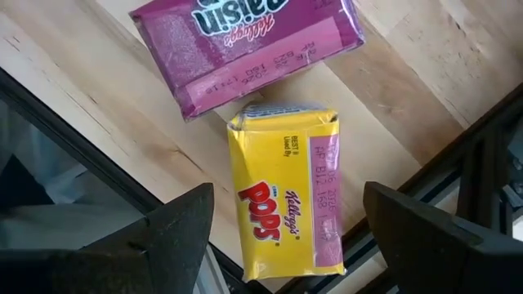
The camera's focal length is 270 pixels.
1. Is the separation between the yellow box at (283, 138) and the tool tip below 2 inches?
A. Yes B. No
A
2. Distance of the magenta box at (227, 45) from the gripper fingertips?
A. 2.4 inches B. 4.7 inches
A
